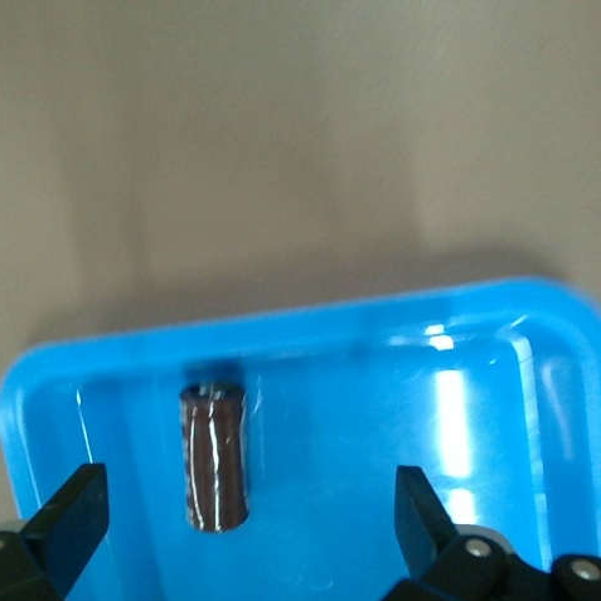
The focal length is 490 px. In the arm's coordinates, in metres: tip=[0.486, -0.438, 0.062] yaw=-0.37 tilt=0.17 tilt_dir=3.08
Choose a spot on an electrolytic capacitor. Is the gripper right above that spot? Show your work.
Electrolytic capacitor: pixel (213, 456)
Where the gripper would land: (283, 421)
Offset right in the image: about -0.026 m
Offset up in the image: about -0.007 m
Image right, in the arm's axes = (cos(yaw), sin(yaw)) = (cos(-0.37), sin(-0.37)) = (0.932, -0.362)
Image up, in the arm's axes = (-sin(yaw), cos(yaw)) = (0.362, 0.932)
Move = offset right * image right + offset up * image up = -0.026 * (0.932, -0.362) + (-0.007) * (0.362, 0.932) = (-0.027, 0.003) m
Target = tip + move = (0.486, -0.438) + (-0.027, 0.003) = (0.459, -0.435) m
Distance to move = sqrt((-0.027)^2 + 0.003^2) = 0.027 m
Lined up (within 0.02 m)? 0.027 >= 0.02, so no
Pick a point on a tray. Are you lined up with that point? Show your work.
Tray: pixel (505, 416)
Where the gripper would land: (283, 421)
Offset right in the image: about 0.097 m
Offset up in the image: about 0.007 m
Image right, in the arm's axes = (cos(yaw), sin(yaw)) = (cos(-0.37), sin(-0.37)) = (0.932, -0.362)
Image up, in the arm's axes = (-sin(yaw), cos(yaw)) = (0.362, 0.932)
Move = offset right * image right + offset up * image up = 0.097 * (0.932, -0.362) + 0.007 * (0.362, 0.932) = (0.093, -0.029) m
Target = tip + move = (0.486, -0.438) + (0.093, -0.029) = (0.579, -0.467) m
Distance to move = sqrt(0.093^2 + (-0.029)^2) = 0.097 m
Lined up (within 0.02 m)? 0.097 >= 0.02, so no
